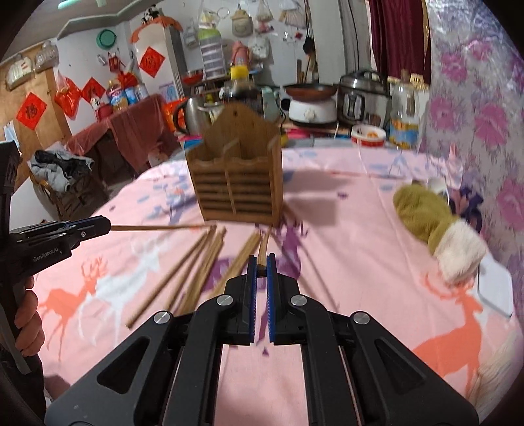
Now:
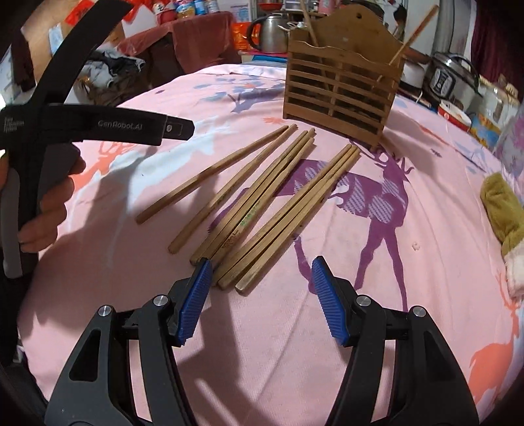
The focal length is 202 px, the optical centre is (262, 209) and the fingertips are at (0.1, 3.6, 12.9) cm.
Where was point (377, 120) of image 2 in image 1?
[268, 205]
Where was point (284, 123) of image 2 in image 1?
[205, 227]
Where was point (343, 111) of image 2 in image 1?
[242, 207]
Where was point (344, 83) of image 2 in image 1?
[234, 185]
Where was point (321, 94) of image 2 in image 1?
[223, 198]
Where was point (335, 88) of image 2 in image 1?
[230, 192]
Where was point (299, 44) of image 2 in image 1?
[194, 164]
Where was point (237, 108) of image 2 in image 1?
[171, 221]
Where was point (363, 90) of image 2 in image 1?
[250, 185]
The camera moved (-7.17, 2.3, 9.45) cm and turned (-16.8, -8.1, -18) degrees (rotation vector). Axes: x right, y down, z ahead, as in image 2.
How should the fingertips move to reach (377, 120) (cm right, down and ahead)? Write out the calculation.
Same point in image 1: (268, 205)
Lens distortion: too large to triangulate
Depth ≈ 20.2 cm
Right of the camera ≈ 14.1 cm
Down from the camera ≈ -11.0 cm
From the fingertips = (right, down, depth) - fingertips = (14.1, -11.0, 20.2) - (0.1, 3.6, 12.9) = (14.0, -14.6, 7.3) cm
Between the fingers? no
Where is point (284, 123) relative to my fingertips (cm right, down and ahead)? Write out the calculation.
Same point in image 1: (205, 227)
Lens distortion: too large to triangulate
Depth ≈ 25.7 cm
Right of the camera ≈ 3.0 cm
Down from the camera ≈ -11.8 cm
From the fingertips = (right, down, depth) - fingertips = (3.0, -11.8, 25.7) - (0.1, 3.6, 12.9) = (2.9, -15.4, 12.8) cm
Between the fingers? no
